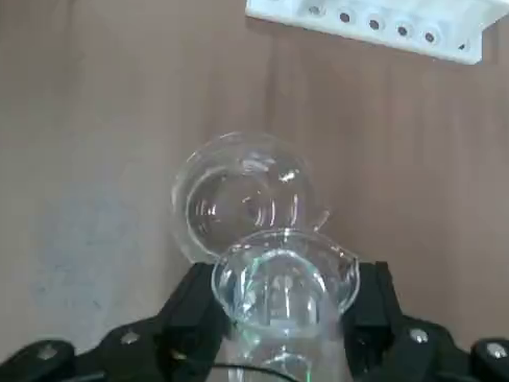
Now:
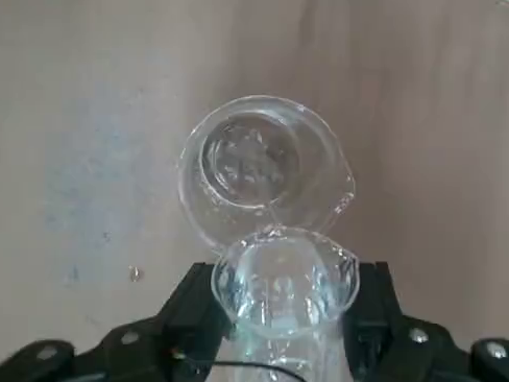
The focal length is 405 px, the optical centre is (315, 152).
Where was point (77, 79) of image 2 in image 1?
[69, 157]
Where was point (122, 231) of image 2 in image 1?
[114, 299]
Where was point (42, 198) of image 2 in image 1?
[33, 275]
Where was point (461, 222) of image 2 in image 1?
[438, 253]
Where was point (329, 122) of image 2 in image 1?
[302, 173]
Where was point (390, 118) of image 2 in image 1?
[356, 164]
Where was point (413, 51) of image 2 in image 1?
[367, 105]
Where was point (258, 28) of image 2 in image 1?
[230, 99]
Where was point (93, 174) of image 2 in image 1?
[84, 245]
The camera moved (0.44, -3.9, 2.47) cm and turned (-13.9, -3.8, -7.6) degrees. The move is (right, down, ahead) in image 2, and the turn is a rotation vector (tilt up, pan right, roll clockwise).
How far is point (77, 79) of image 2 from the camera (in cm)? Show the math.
Match in image 1: (69, 157)
Lens distortion: small
Corrected for the turn = (69, 157) rotated by (13.9, 3.8, 7.6) degrees = (104, 28)
Shift in y = 28 - 79 = -51 px
Pixels from centre = 28 - 152 = -124 px
Depth = (focal length * move down - pixels from centre * move ahead) / shift = (405 * (-3.9) - (-124) * 2.47) / (-51) = (-1579.5 - (-306.28)) / (-51) = -1273.22 / (-51) = 25.0 cm
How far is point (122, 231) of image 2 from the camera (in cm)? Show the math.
Match in image 1: (114, 299)
Lens distortion: small
Corrected for the turn = (114, 299) rotated by (13.9, 3.8, 7.6) degrees = (145, 169)
Shift in y = 169 - 231 = -62 px
Pixels from centre = 169 - 152 = 17 px
Depth = (focal length * move down - pixels from centre * move ahead) / shift = (405 * (-3.9) - 17 * 2.47) / (-62) = (-1579.5 - 41.99) / (-62) = -1621.49 / (-62) = 26.2 cm
